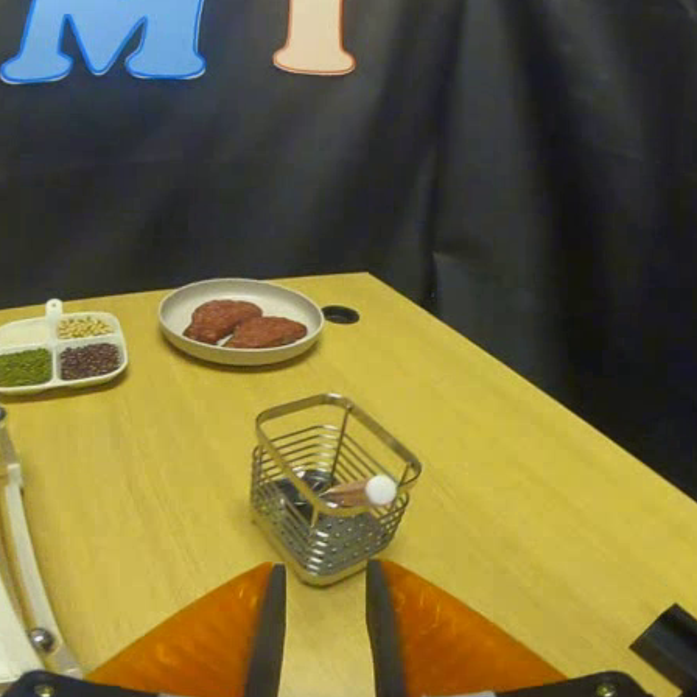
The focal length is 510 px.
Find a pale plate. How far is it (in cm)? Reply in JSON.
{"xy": [274, 297], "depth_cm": 66.6}
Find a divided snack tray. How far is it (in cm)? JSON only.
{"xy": [17, 336], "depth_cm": 50.0}
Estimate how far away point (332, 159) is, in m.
0.879
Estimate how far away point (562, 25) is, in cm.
68.1
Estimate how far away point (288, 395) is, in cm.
49.5
